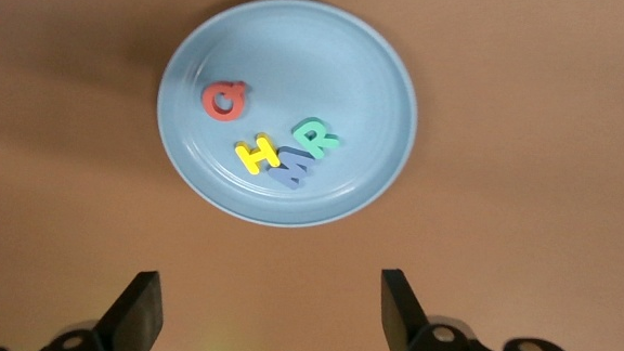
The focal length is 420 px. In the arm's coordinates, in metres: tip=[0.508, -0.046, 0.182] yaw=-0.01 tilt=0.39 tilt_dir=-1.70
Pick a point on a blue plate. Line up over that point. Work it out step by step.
Blue plate: at (308, 60)
Where the gripper would land: (294, 88)
Error right in the picture: about 0.011 m
Error up in the picture: about 0.023 m
Picture right, in the arm's axes = (cos(yaw), sin(yaw)) = (cos(-0.01), sin(-0.01)) = (1.000, -0.010)
Picture up, in the arm's axes = (-sin(yaw), cos(yaw)) = (0.010, 1.000)
Move = error right * picture right + error up * picture up = 0.011 * (1.000, -0.010) + 0.023 * (0.010, 1.000) = (0.011, 0.023) m
Target = tip + move = (0.508, -0.046) + (0.011, 0.023) = (0.519, -0.023) m
Distance to move = sqrt(0.011^2 + 0.023^2) = 0.025 m
Lined up already (within 0.02 m)? 0.025 >= 0.02, so no
